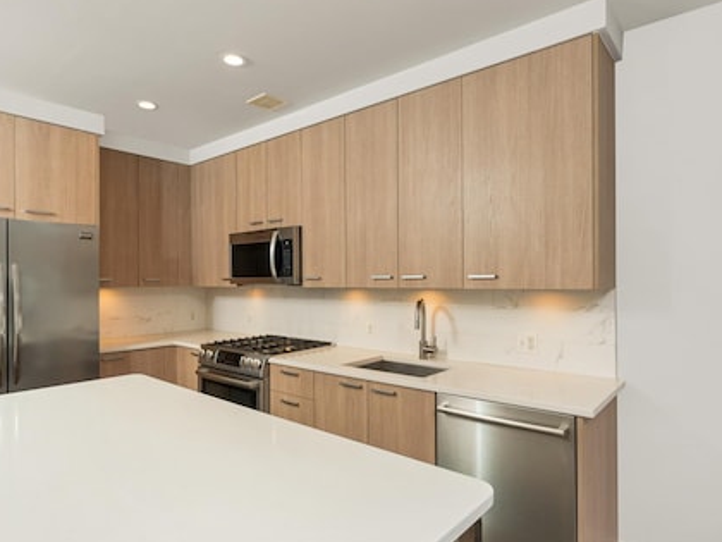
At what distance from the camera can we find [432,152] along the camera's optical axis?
2493 millimetres

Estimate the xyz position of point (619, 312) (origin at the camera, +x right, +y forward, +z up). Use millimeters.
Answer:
(1227, 2278, -201)

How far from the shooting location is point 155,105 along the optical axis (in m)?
3.09

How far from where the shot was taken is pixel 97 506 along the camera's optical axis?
96 cm

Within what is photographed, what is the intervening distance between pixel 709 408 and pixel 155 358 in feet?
11.5

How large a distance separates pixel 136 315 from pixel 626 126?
3850 millimetres

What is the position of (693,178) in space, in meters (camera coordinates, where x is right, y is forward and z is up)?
(1.45, 2.12, 0.40)

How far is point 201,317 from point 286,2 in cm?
329

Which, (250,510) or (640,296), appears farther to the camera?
(640,296)

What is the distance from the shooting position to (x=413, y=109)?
258cm

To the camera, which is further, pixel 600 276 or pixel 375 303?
pixel 375 303

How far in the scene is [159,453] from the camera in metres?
1.25

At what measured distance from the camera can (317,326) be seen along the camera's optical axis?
11.8 ft

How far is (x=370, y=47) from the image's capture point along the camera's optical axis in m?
2.36

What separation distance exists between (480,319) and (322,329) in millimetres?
1299

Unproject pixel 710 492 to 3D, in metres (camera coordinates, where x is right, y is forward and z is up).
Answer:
(1.50, 2.04, -0.96)

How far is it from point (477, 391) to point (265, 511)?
4.26 feet

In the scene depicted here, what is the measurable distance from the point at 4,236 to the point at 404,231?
7.76ft

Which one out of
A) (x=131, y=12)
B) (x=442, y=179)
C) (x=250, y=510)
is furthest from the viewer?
(x=442, y=179)

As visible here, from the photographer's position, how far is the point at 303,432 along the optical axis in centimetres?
145

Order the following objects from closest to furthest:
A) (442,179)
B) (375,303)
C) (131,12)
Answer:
(131,12), (442,179), (375,303)

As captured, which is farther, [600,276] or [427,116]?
[427,116]

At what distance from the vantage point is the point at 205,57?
2.46 m
